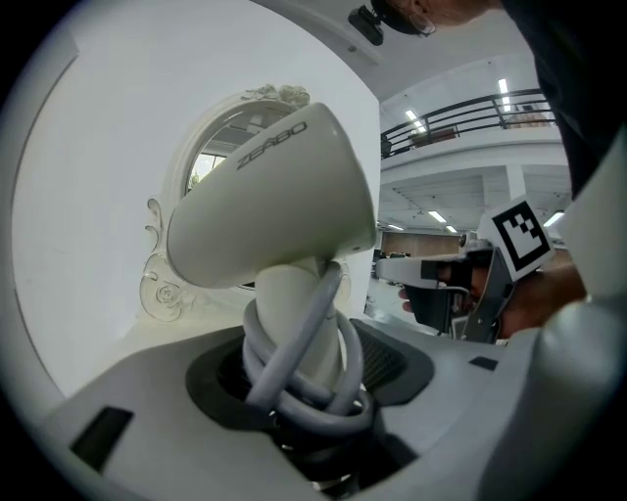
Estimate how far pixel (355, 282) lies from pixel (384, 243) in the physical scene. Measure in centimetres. 552
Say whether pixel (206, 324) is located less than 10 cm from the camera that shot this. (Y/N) N
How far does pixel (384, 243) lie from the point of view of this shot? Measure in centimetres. 542
